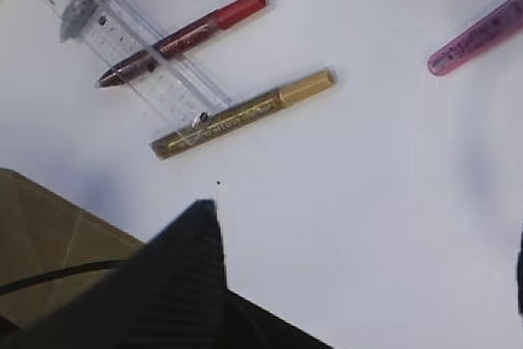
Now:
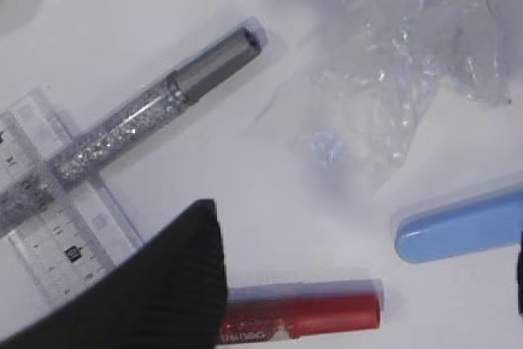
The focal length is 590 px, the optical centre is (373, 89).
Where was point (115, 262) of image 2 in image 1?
[125, 26]
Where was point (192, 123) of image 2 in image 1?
out of view
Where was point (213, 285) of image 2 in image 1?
on the gripper
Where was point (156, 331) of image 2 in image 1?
on the gripper
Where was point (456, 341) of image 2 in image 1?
[310, 5]
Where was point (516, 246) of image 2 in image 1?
out of view
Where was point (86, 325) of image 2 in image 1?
on the gripper
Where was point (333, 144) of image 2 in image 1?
out of view
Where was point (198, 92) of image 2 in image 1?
out of view
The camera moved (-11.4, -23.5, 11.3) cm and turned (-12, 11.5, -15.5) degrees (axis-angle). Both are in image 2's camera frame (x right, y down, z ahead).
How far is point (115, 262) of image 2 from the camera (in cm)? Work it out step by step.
Same point in image 1: (125, 26)
Lens distortion: small
Corrected for the turn = (125, 26) rotated by (12, -11.5, 15.5) degrees = (0, -213)
Parallax in y = -213 - 262 = -475 px
Pixels from centre = -213 - 89 = -302 px
Depth = (focal length · move down - pixels from centre · move ahead) / parallax = (590 · (-23.5) - (-302) · 11.3) / (-475) = (-13865 - (-3412.6)) / (-475) = -10452.4 / (-475) = 22.0 cm
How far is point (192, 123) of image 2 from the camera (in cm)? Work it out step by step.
Same point in image 1: out of view, so can't triangulate
Estimated depth ≈ 22.3 cm
